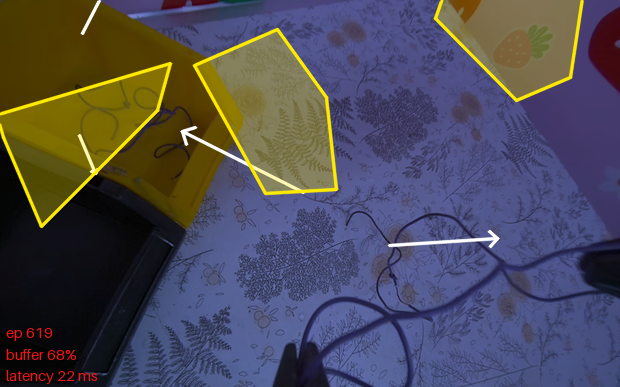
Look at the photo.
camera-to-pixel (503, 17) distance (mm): 547
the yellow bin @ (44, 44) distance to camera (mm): 223
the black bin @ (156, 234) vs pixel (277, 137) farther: pixel (277, 137)
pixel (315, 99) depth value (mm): 364
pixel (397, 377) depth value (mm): 283
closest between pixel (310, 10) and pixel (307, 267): pixel (307, 267)
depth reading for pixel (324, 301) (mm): 283
